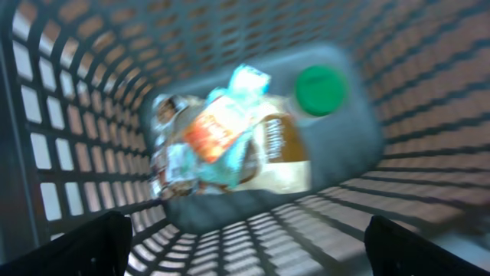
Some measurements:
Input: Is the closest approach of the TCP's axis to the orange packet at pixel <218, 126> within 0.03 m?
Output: No
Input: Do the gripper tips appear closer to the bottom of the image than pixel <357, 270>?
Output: No.
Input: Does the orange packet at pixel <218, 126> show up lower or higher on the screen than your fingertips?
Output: The orange packet at pixel <218, 126> is higher in the picture.
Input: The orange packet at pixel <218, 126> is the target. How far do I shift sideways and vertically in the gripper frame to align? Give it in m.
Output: You'd move 0.036 m to the left and 0.056 m down.
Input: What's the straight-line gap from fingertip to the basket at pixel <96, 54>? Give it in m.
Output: 0.260 m, roughly.
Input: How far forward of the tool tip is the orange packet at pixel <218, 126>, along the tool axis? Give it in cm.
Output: Approximately 22.8 cm.
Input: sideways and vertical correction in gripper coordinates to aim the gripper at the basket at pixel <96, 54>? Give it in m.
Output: The alignment correction needed for the basket at pixel <96, 54> in the gripper's frame is 0.159 m to the left and 0.037 m up.
